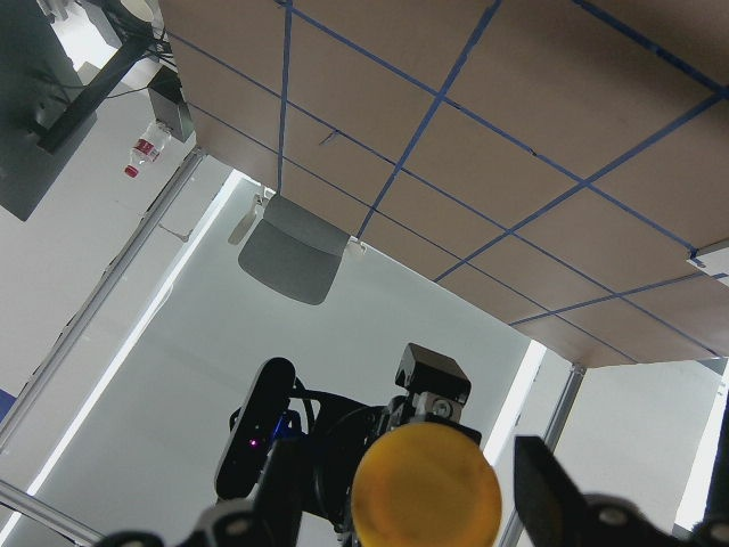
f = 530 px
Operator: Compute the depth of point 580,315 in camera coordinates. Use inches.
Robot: 46.2 in
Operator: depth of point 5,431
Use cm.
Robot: 120.3 cm
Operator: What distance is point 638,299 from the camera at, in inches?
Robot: 38.6 in
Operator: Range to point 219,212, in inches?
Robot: 94.5 in
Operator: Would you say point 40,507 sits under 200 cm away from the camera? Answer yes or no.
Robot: yes
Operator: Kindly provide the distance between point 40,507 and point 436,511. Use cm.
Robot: 133.9 cm
